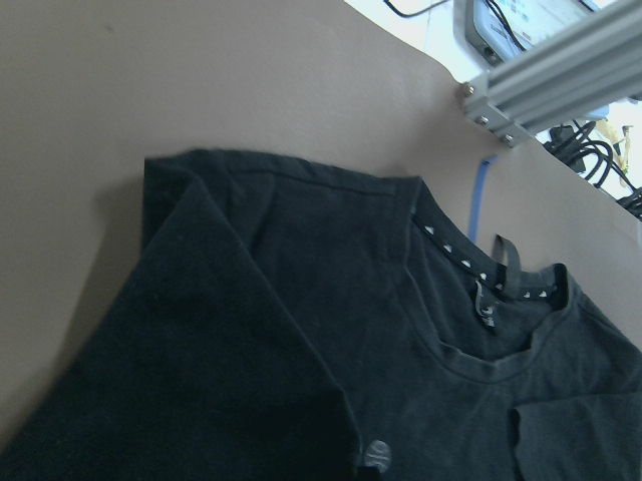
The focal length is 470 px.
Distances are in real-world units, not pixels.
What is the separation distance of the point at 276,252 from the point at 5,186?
127 mm

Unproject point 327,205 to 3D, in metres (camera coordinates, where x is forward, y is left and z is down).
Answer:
(0.281, -0.004, -0.023)

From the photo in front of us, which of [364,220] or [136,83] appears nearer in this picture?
[136,83]

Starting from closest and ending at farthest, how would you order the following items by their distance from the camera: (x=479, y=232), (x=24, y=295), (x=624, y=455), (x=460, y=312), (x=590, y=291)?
(x=24, y=295) → (x=460, y=312) → (x=479, y=232) → (x=624, y=455) → (x=590, y=291)

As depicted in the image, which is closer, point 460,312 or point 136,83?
point 136,83

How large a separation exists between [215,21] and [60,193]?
0.135 meters

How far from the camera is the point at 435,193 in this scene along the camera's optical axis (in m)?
0.349

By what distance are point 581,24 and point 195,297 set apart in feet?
0.980

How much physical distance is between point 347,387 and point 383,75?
0.725 ft

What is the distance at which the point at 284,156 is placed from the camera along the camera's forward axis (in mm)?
274

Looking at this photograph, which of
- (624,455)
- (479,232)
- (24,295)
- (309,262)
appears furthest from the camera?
(624,455)

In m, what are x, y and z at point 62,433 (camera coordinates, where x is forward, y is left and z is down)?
(0.186, 0.104, 0.076)

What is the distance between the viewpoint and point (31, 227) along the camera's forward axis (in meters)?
0.200

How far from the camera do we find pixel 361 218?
0.293m

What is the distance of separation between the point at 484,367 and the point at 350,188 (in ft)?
0.512

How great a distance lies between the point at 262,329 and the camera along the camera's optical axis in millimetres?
227

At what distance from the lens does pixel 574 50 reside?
0.303m

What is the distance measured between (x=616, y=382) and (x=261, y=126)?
14.72 inches

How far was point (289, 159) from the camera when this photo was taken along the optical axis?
27.5 cm

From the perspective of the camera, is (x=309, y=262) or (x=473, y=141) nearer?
(x=309, y=262)

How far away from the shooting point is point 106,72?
231 millimetres

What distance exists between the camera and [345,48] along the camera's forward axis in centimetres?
32.5

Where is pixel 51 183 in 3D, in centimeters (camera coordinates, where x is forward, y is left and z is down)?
(20.8, 12.1, -2.7)
